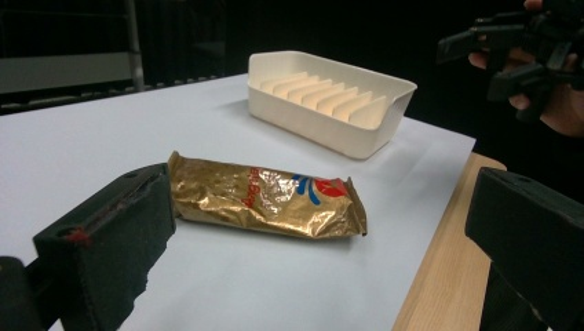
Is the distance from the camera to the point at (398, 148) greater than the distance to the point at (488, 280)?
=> Yes.
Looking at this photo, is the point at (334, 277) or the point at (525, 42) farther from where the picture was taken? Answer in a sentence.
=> The point at (525, 42) is the farther one.
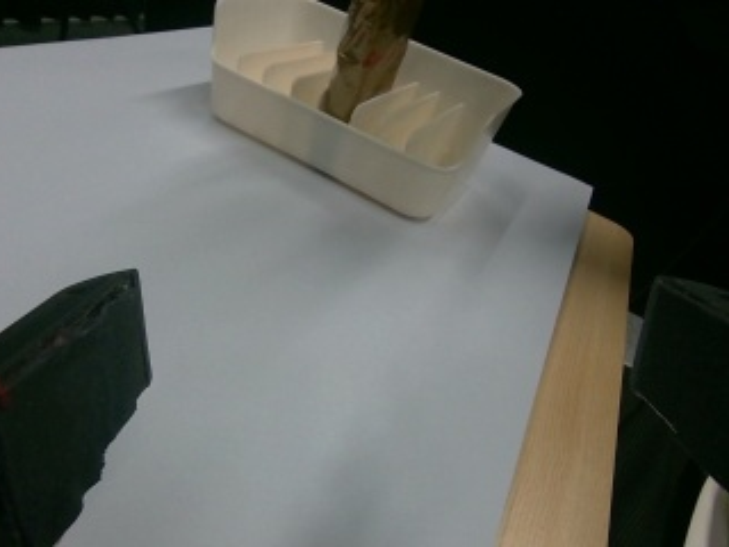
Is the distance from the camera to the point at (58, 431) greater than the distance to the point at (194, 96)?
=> No.
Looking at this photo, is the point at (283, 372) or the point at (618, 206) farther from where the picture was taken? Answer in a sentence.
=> The point at (618, 206) is the farther one.
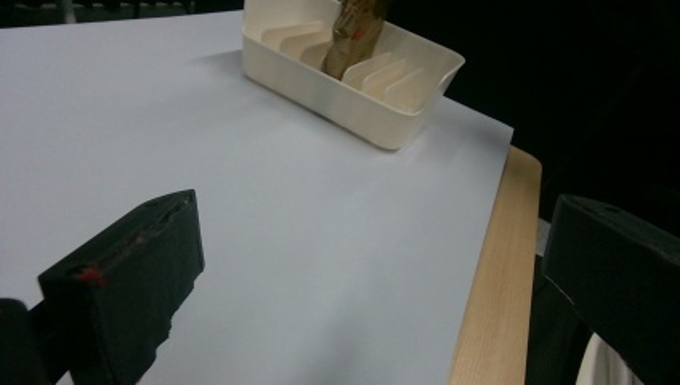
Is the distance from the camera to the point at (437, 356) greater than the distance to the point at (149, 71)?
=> No.
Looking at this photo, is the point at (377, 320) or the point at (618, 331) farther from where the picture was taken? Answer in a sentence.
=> The point at (377, 320) is the farther one.
